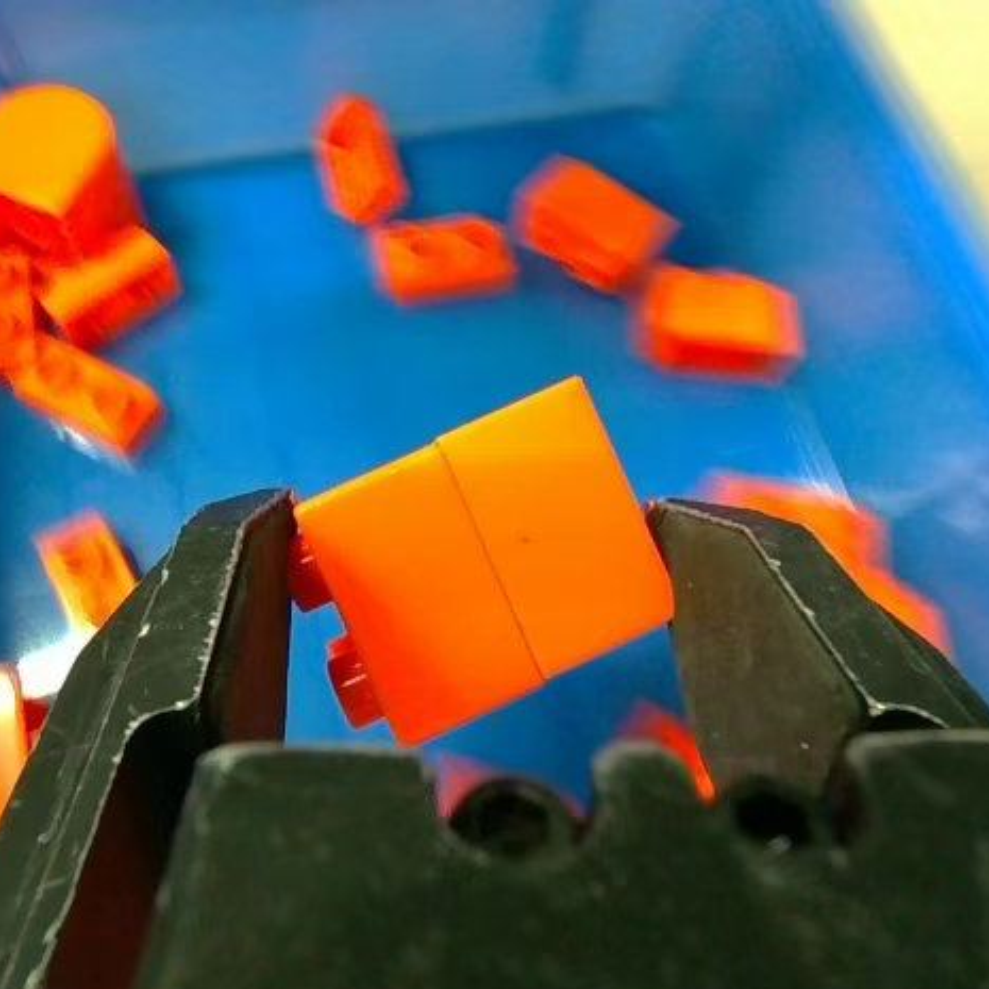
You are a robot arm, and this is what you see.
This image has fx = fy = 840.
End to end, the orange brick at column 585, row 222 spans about 1.5 inches.
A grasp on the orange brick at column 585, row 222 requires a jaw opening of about 1.0 inches.
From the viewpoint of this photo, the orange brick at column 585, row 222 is 8.3 inches away.
